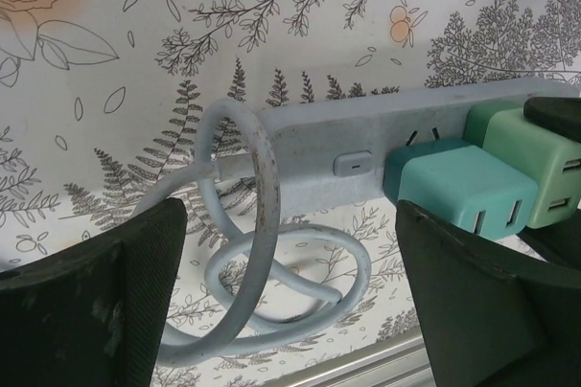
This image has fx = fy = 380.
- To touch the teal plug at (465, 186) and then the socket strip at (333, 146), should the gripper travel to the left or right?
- Left.
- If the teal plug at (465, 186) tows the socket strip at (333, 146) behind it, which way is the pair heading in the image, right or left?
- Right.
